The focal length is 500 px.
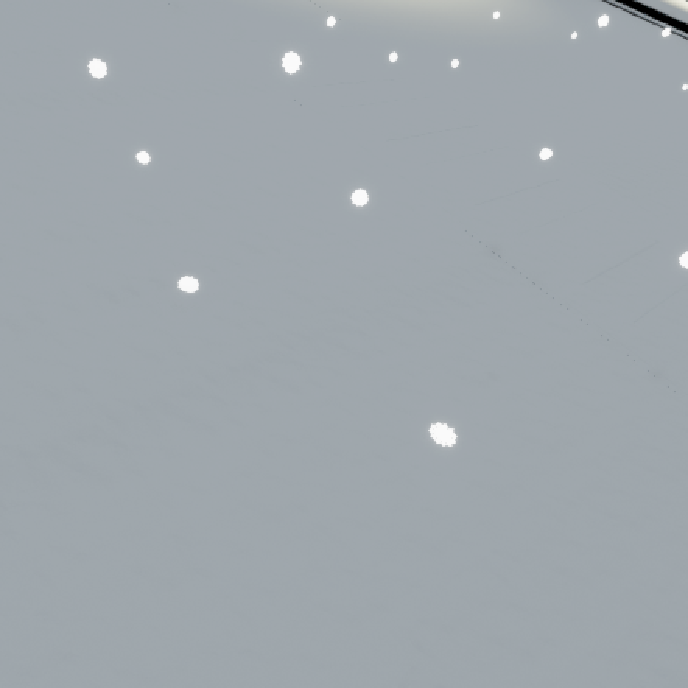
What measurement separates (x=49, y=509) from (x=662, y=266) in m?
6.34

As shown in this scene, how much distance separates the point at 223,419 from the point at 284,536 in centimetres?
79

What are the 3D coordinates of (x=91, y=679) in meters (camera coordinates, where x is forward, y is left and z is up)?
(1.77, 1.03, -1.37)

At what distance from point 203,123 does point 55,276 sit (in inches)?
111

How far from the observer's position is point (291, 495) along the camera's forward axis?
266 centimetres

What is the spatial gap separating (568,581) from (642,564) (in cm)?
56

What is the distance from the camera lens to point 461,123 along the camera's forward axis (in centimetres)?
740

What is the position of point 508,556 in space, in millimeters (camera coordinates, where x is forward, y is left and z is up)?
(2807, -910, -1209)

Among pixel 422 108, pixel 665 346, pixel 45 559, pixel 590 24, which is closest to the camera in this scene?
pixel 45 559

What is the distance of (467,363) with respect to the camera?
388 cm

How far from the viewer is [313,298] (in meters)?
3.90

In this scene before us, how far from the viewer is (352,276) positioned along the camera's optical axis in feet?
13.9

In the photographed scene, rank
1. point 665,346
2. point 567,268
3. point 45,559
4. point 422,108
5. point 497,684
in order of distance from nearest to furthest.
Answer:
point 45,559
point 497,684
point 665,346
point 567,268
point 422,108

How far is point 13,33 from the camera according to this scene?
5604 millimetres

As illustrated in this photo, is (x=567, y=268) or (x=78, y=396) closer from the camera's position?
(x=78, y=396)

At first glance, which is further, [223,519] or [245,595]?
[223,519]

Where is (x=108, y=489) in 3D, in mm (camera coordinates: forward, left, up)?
(2346, 1207, -743)

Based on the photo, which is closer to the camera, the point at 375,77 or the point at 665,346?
the point at 665,346

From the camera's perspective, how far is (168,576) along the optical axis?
2.15 m

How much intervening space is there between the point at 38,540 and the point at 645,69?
15.2m

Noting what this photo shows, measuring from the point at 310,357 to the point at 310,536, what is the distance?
1.29 meters

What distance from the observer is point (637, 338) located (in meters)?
4.82

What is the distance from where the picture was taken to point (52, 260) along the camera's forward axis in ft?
11.0
